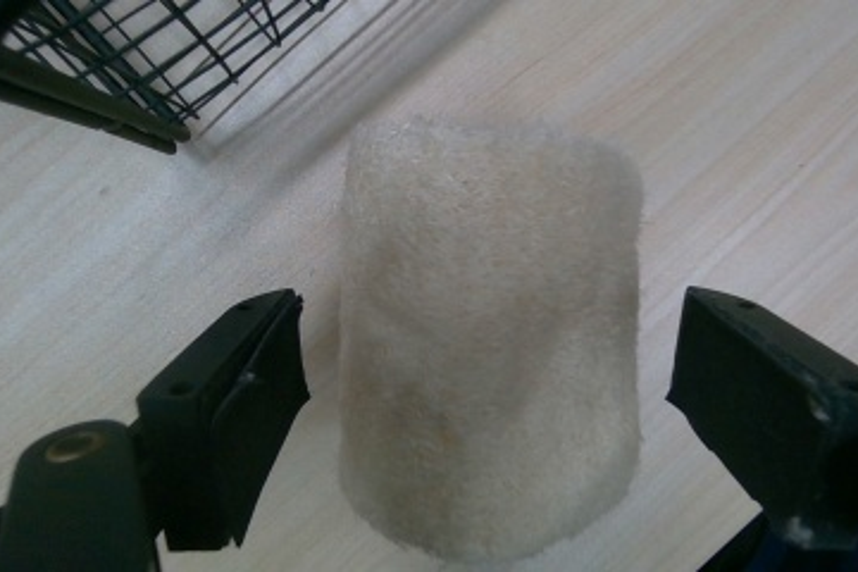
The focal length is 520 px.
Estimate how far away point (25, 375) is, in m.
0.132
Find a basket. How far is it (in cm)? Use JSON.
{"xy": [117, 65], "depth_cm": 12.1}
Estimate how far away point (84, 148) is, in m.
0.126
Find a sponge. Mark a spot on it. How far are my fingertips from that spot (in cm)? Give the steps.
Where the fingertips would meet: at (482, 320), depth ≈ 11.4 cm
Sponge: at (489, 284), depth ≈ 8.7 cm
Forward = object depth − fingertip depth = 8.7 − 11.4 = -2.7 cm
Right of the fingertips ≈ -0.1 cm
Down from the fingertips ≈ -0.8 cm
Total distance = √(forward² + right² + down²) = √((-2.7)² + (-0.1)² + (-0.8)²) = 2.8 cm
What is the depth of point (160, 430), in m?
0.064
